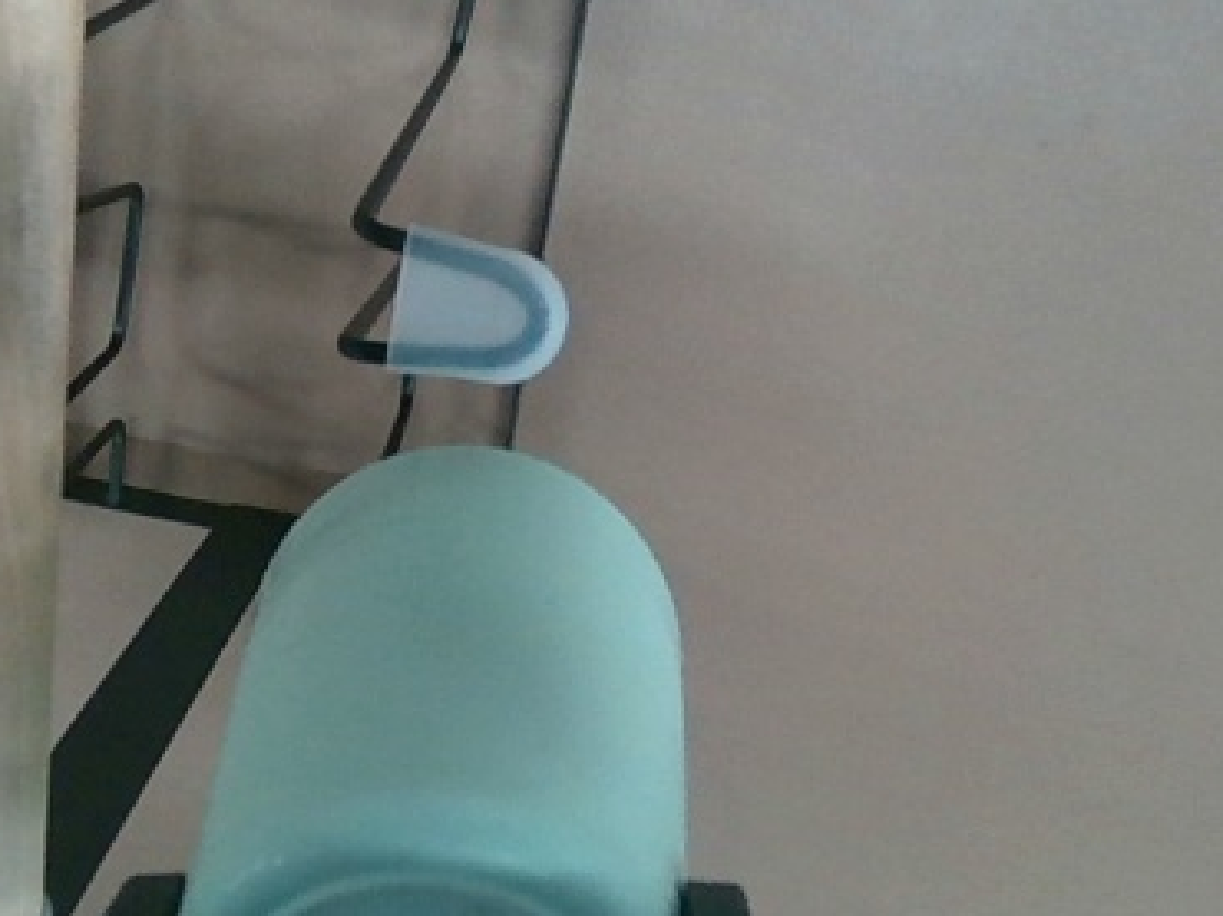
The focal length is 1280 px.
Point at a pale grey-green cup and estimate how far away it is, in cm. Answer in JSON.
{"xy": [441, 834], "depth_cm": 12.7}
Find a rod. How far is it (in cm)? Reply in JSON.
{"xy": [28, 272], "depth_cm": 15.0}
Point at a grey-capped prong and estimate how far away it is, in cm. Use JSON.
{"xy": [454, 305], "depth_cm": 18.0}
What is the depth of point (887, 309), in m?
0.327
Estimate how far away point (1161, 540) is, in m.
0.346
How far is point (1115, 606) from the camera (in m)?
0.354
